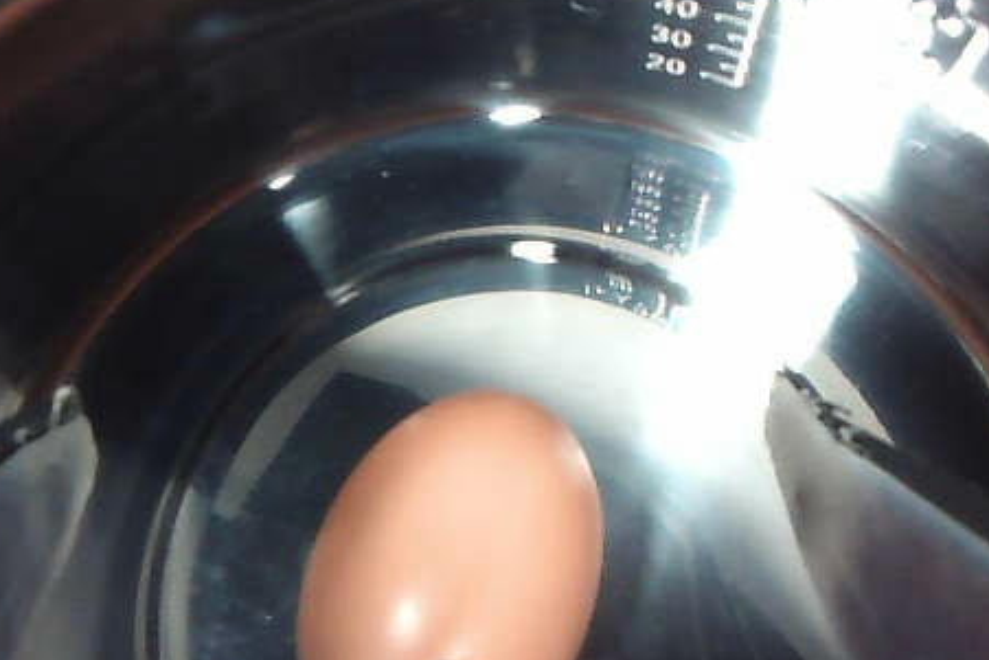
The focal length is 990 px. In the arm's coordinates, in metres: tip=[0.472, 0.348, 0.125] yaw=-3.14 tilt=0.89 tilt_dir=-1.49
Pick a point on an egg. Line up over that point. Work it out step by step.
Egg: at (455, 571)
Going straight down, the gripper lands at: (445, 449)
Error right in the picture ≈ 0.001 m
Error up in the picture ≈ -0.017 m
Picture right, in the arm's axes = (cos(yaw), sin(yaw)) = (cos(-3.14), sin(-3.14)) = (-1.000, -0.002)
Picture up, in the arm's axes = (-sin(yaw), cos(yaw)) = (0.002, -1.000)
Move = error right × picture right + error up × picture up = 0.001 × (-1.000, -0.002) + (-0.017) × (0.002, -1.000) = (-0.001, 0.017) m
Goal = tip + move = (0.472, 0.348) + (-0.001, 0.017) = (0.471, 0.365) m
Length of the move = √((-0.001)² + 0.017²) = 0.017 m
Lined up before moving (within 0.02 m)? 0.017 < 0.02, so yes
